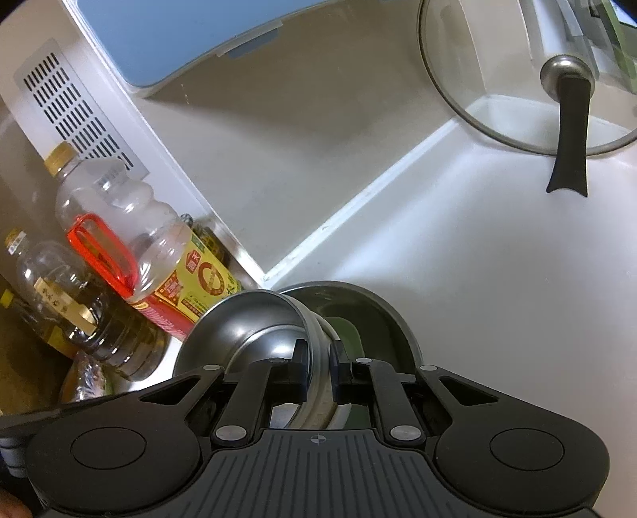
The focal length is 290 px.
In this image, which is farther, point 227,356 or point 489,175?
point 489,175

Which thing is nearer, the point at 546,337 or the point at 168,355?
the point at 546,337

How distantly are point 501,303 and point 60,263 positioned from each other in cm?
50.3

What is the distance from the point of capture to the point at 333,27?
222 millimetres

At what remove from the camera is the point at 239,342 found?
181 millimetres

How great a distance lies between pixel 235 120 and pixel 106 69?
0.948ft

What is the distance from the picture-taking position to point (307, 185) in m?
0.29

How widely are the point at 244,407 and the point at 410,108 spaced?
37.8 cm

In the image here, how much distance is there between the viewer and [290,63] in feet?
0.73

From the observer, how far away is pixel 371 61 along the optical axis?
0.863ft

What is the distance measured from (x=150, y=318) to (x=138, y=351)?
4.30 inches

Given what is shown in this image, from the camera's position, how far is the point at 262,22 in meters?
0.13

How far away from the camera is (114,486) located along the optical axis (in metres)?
0.03

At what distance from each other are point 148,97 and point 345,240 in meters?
0.25

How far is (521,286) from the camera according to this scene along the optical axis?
0.23 m

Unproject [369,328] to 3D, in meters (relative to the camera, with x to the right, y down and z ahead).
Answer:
(0.046, 0.047, 0.237)

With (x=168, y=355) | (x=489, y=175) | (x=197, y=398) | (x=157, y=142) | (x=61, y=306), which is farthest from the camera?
(x=168, y=355)

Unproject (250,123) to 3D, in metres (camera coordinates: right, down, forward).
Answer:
(-0.055, -0.129, 0.232)

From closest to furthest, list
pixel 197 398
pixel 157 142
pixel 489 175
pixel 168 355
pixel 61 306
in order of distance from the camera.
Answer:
pixel 197 398 < pixel 157 142 < pixel 61 306 < pixel 489 175 < pixel 168 355

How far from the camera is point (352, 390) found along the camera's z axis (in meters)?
0.09

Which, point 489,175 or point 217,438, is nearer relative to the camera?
point 217,438

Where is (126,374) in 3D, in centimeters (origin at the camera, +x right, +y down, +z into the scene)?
(-28.7, 15.8, 36.7)

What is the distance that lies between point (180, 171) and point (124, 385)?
0.38 metres
